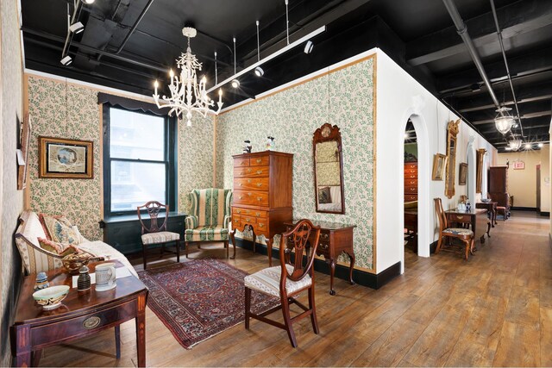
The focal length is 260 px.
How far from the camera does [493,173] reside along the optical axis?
11031 millimetres

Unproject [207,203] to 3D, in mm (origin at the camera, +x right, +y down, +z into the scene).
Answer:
(-1489, 431, 5652)

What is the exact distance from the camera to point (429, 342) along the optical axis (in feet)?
7.63

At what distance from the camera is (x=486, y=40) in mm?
3602

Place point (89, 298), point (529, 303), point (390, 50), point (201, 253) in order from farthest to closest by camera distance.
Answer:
1. point (201, 253)
2. point (390, 50)
3. point (529, 303)
4. point (89, 298)

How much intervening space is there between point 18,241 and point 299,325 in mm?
2671

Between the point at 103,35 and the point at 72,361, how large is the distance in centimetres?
378

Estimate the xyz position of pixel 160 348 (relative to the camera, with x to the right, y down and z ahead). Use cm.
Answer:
(-101, 145, 228)

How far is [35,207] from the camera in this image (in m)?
4.24

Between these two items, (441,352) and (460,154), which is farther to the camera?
(460,154)

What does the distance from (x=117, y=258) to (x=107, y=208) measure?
2.05m

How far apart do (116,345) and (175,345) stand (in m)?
0.47

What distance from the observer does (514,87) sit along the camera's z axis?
6.13 m

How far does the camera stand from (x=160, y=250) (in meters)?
5.27

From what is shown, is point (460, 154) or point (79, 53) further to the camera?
point (460, 154)

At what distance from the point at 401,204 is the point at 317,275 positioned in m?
1.73

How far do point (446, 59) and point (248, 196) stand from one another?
4.49 metres

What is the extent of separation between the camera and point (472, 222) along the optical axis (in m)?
5.35

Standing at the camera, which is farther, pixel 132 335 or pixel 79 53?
pixel 79 53

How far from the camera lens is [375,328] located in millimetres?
2551

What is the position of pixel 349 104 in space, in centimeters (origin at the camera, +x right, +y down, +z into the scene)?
(109, -117, 383)

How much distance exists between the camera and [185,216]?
220 inches

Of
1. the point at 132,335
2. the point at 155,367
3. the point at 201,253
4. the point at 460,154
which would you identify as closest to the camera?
the point at 155,367
